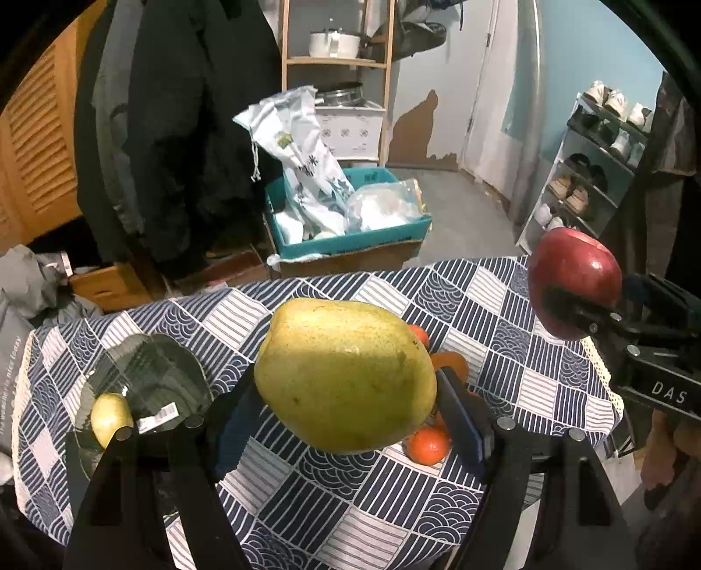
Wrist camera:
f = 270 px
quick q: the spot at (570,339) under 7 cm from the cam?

No.

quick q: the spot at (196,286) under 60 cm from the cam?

No.

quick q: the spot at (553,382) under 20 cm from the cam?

No.

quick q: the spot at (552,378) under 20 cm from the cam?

No.

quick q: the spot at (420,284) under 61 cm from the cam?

Yes.

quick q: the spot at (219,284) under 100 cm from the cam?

Yes.

